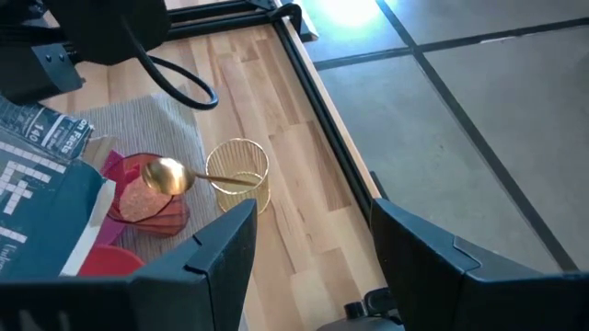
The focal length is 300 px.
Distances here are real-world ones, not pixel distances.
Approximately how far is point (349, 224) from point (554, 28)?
2685 mm

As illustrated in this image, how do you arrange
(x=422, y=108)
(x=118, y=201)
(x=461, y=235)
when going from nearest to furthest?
(x=118, y=201) → (x=461, y=235) → (x=422, y=108)

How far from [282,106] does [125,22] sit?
397mm

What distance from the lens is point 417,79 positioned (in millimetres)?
1781

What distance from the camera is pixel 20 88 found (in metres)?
0.204

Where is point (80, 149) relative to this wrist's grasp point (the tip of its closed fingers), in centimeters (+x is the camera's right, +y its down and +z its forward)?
(-17.8, -3.1, 12.4)

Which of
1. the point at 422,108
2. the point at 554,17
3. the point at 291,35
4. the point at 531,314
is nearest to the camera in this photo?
the point at 531,314

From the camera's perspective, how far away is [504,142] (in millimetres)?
1593

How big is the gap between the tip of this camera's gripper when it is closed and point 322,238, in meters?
0.352

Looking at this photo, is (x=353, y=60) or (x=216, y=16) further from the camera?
(x=353, y=60)

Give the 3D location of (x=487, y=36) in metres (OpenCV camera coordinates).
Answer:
(1.343, -0.893, 2.032)

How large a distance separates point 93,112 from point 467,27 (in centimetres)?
238.2

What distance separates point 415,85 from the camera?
1754 mm

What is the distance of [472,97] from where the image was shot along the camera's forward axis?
5.699 feet

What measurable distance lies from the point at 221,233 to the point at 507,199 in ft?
5.631

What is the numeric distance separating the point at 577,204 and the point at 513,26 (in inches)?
54.29

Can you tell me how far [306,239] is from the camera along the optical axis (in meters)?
0.445

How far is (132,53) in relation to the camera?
19.1 cm

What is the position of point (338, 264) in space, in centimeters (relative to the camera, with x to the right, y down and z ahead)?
(6.6, 14.3, 43.0)

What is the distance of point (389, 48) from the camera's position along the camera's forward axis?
1908 millimetres

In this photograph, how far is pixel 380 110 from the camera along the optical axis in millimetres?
1647

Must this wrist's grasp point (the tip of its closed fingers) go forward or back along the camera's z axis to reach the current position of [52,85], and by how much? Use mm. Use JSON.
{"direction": "forward", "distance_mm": 98}

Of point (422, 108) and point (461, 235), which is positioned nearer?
point (461, 235)

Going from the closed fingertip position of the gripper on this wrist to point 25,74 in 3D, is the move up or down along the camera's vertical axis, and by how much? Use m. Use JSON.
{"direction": "up", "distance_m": 0.081}

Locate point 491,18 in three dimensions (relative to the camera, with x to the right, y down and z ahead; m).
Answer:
(1.445, -1.065, 2.133)

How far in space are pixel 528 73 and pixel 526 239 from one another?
1161mm
